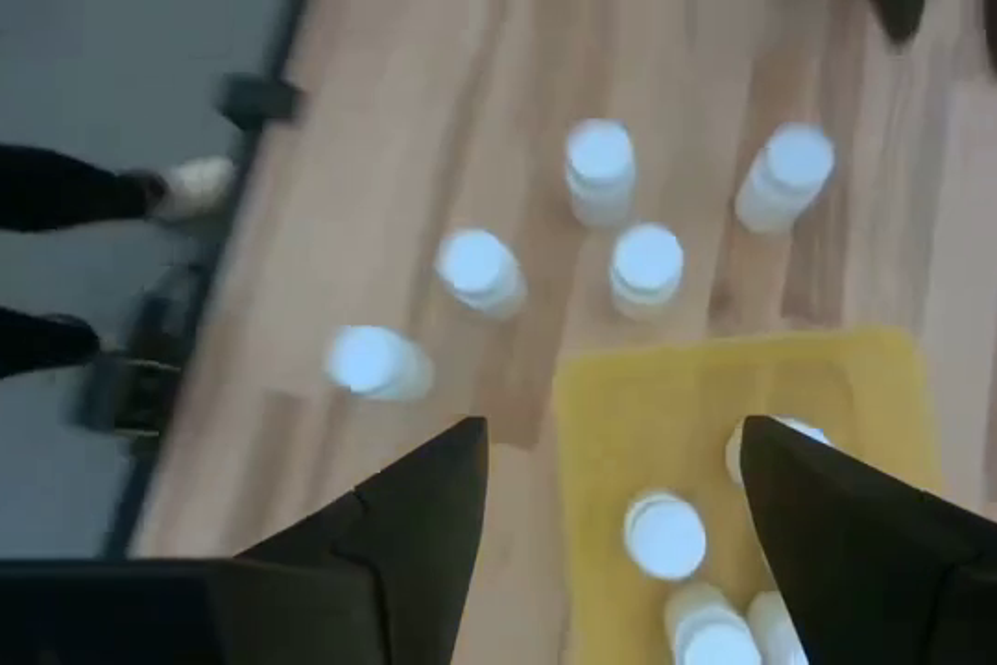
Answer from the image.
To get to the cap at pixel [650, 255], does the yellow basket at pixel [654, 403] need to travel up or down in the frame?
up
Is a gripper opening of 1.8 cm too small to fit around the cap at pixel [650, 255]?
yes
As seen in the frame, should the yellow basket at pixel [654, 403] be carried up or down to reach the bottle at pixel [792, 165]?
up
